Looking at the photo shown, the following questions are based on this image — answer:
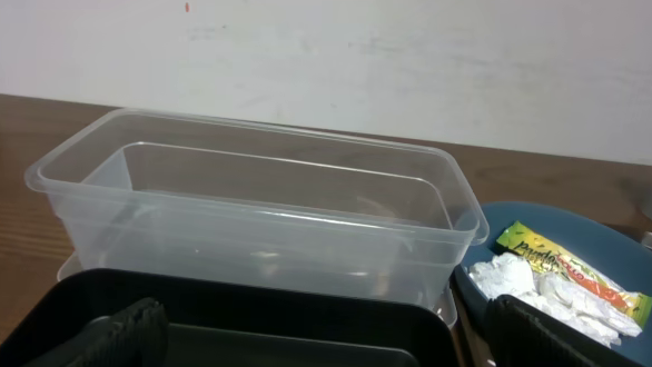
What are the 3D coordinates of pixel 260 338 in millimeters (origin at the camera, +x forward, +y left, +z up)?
(263, 48, -114)

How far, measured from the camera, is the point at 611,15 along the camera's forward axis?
52.4 cm

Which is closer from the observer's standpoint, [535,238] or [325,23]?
[535,238]

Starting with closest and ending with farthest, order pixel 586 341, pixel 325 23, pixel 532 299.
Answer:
pixel 586 341
pixel 532 299
pixel 325 23

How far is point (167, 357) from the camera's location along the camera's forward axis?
24.2 cm

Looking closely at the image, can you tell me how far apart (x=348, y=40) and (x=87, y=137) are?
1.261 feet

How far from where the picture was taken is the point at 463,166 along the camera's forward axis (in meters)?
0.557

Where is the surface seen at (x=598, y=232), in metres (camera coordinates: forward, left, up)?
(0.357, -0.271, -0.049)

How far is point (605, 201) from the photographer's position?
1.685 ft

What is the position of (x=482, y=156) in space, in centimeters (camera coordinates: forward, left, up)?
(59.3, -25.6, 4.4)

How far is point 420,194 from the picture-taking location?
13.93 inches

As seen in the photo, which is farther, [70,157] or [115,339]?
[70,157]

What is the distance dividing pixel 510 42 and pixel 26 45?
0.739 m

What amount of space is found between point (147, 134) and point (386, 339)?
28.2cm

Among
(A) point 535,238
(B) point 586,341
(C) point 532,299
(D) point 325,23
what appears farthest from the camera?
(D) point 325,23

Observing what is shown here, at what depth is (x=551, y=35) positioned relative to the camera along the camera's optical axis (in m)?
0.537

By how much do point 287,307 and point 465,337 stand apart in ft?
0.468

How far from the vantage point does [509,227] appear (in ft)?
1.212

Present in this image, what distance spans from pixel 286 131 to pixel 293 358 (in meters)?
0.193

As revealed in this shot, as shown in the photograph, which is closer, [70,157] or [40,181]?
[40,181]

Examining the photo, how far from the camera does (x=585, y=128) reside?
61.1 centimetres

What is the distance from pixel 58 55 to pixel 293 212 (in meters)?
0.559

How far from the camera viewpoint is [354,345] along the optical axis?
266mm
